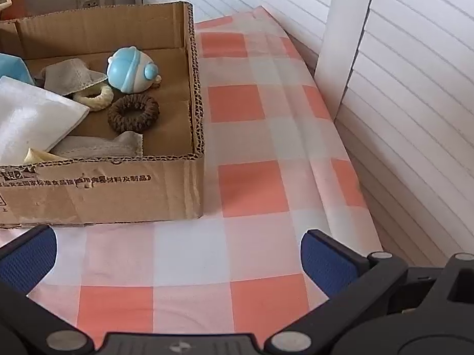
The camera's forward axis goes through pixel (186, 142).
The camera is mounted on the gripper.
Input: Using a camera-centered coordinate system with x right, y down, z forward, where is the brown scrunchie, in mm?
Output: (-44, -30, 368)
